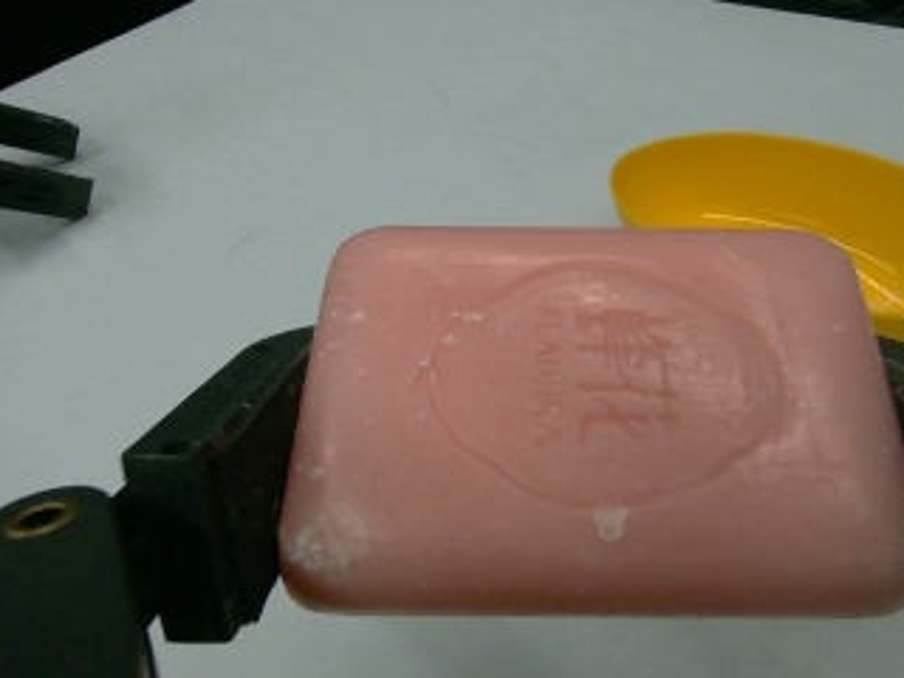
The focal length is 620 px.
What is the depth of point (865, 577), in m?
0.067
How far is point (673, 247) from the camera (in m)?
0.085
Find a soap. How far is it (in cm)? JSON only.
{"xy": [600, 442], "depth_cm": 7.2}
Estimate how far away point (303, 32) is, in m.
0.462
